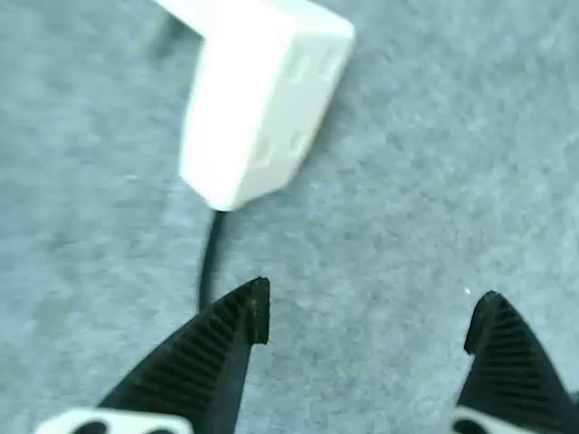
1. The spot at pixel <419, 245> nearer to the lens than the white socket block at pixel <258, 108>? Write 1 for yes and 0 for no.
0
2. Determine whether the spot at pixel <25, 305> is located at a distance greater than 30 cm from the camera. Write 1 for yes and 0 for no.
0
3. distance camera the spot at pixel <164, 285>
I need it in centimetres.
15.4 cm.
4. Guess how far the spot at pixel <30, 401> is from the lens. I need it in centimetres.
18.1 cm, roughly.
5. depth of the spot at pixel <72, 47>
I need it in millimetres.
112 mm, roughly.
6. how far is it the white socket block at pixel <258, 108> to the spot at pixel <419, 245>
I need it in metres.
I'd say 0.089 m.
